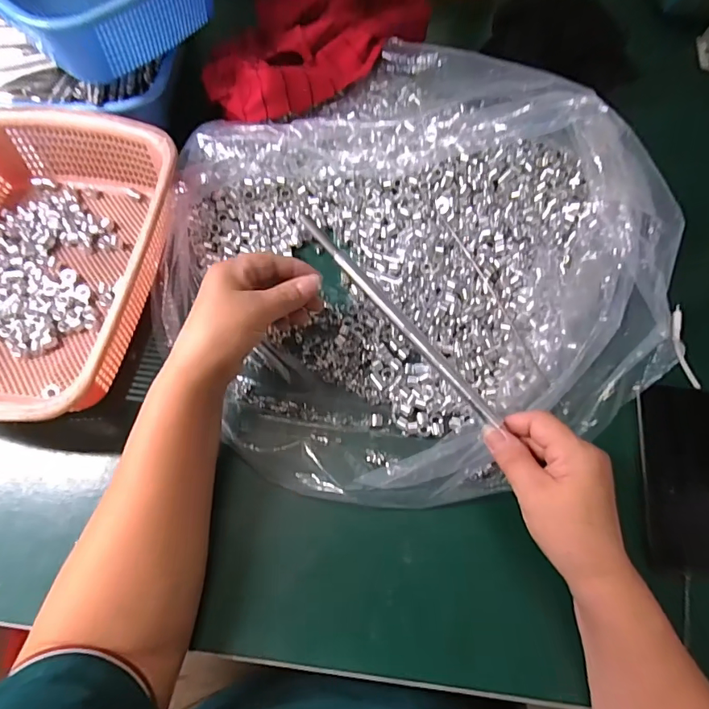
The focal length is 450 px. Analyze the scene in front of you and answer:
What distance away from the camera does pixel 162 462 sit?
316 mm

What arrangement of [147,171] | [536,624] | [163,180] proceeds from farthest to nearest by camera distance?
[147,171]
[163,180]
[536,624]

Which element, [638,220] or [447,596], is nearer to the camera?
[447,596]

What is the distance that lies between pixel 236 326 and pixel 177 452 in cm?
9.9

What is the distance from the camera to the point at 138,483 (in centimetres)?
31.0

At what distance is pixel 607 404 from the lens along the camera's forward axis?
1.275 feet

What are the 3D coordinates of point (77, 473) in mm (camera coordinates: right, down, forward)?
(-234, 100, 382)

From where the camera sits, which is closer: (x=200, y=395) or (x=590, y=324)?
(x=200, y=395)

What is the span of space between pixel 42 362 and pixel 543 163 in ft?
1.777

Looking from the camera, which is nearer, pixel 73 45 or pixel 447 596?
pixel 447 596

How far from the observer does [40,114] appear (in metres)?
0.428

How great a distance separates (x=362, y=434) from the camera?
40.5 centimetres

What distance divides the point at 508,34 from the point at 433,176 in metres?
0.231

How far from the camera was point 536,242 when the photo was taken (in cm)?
44.9

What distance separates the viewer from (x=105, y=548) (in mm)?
299

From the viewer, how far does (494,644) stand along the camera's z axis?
35.3 cm

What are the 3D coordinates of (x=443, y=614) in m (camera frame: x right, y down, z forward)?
(0.071, 0.207, 0.360)

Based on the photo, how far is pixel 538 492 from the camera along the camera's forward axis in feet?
1.011

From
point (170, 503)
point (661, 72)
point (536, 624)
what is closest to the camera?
point (170, 503)

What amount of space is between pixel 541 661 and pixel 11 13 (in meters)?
0.671

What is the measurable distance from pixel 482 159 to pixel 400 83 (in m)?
0.134

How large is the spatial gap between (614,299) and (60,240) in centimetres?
54.2

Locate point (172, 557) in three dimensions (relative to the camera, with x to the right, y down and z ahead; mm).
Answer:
(-126, 140, 313)
